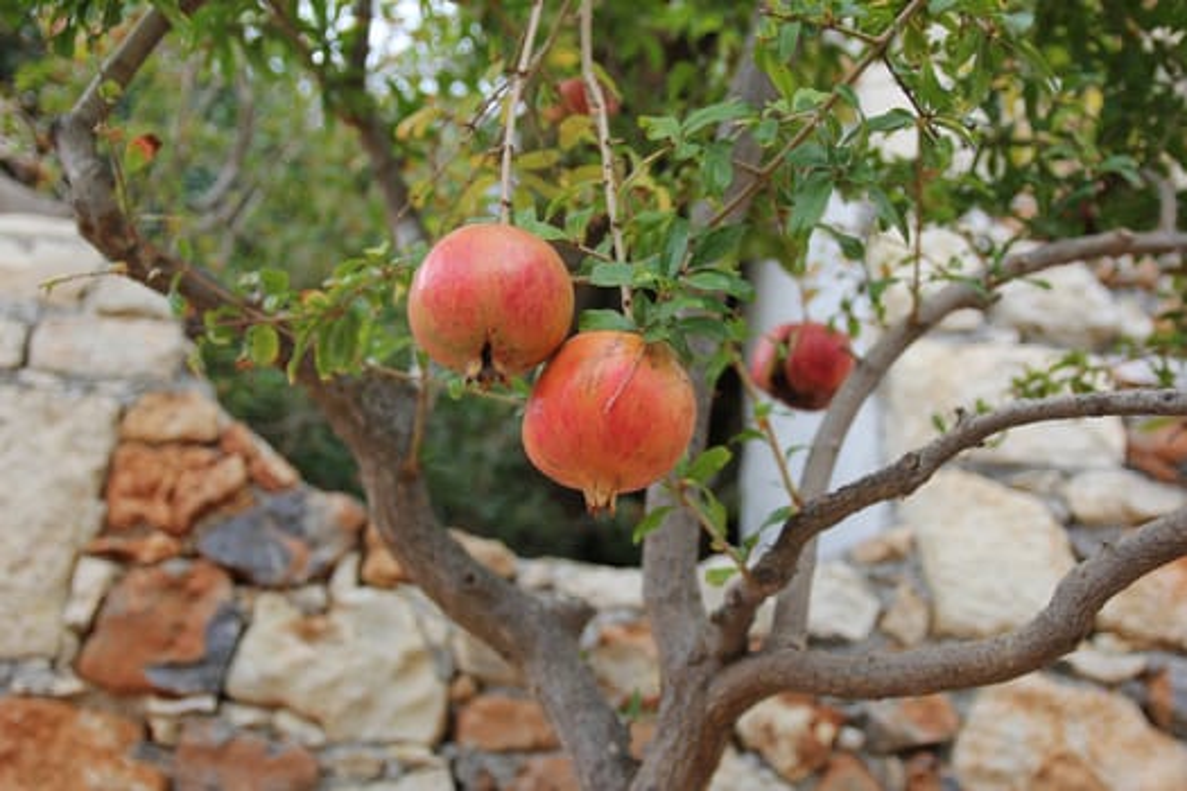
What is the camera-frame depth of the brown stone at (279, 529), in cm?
200.6
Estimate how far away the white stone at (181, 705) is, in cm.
186.4
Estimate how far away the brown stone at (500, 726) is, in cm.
198.4
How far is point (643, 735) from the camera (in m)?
2.01
